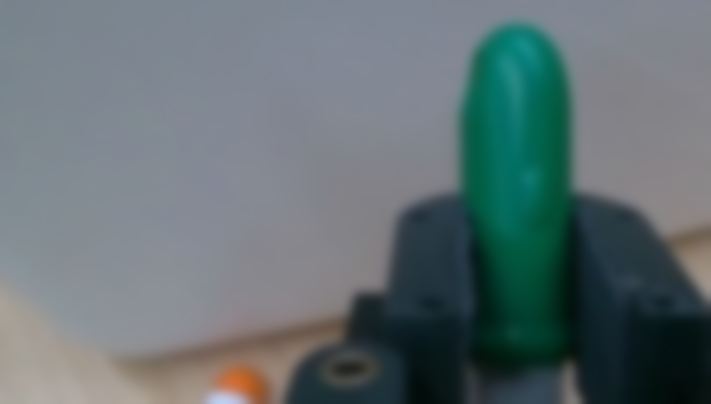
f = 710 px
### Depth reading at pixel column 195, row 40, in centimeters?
around 12.5 cm

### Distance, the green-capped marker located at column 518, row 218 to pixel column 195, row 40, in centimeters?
around 6.6 cm

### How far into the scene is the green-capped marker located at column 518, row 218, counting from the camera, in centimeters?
around 9.4 cm

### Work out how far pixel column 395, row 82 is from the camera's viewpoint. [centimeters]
around 14.1 cm

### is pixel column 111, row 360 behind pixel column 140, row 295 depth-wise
yes

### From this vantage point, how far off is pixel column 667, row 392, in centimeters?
around 6.9 cm

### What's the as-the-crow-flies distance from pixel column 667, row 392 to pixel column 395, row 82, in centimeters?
around 8.8 cm

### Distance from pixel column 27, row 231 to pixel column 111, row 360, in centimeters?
around 7.9 cm

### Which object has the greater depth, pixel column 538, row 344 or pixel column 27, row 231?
pixel column 27, row 231

